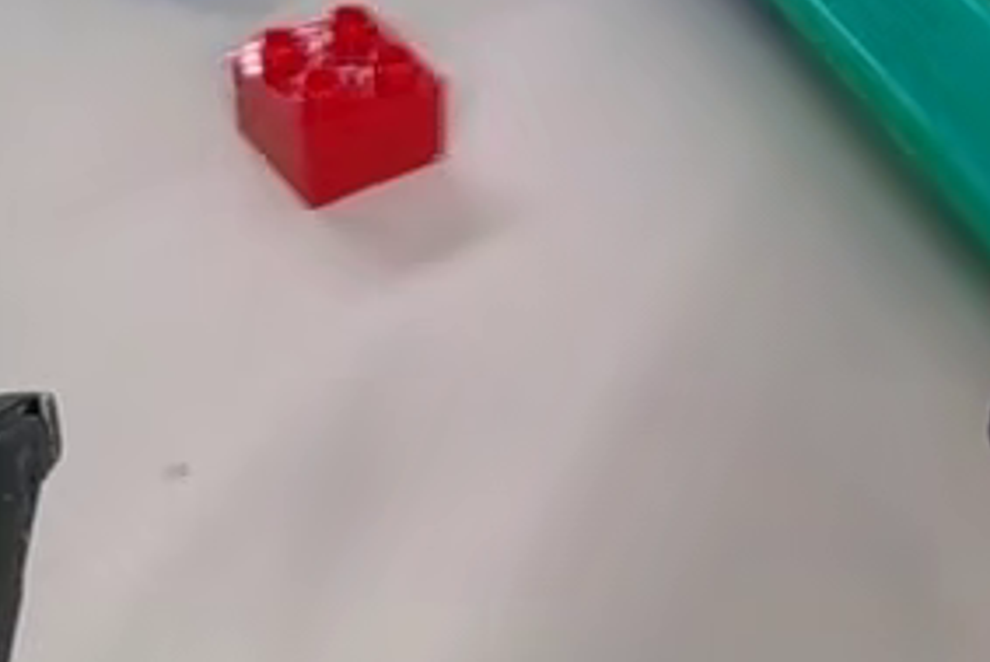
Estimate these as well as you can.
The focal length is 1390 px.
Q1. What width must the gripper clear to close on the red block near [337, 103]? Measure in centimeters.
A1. Approximately 3.8 cm.

